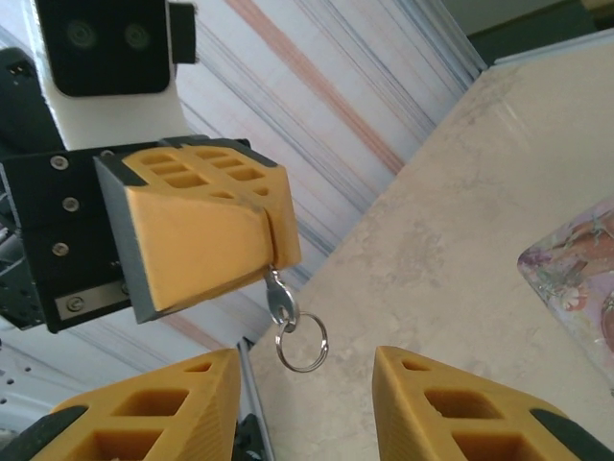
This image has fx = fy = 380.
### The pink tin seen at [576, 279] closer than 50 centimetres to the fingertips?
yes

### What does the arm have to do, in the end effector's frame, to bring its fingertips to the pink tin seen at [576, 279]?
right: 17.6 centimetres, down: 6.8 centimetres, forward: 13.8 centimetres

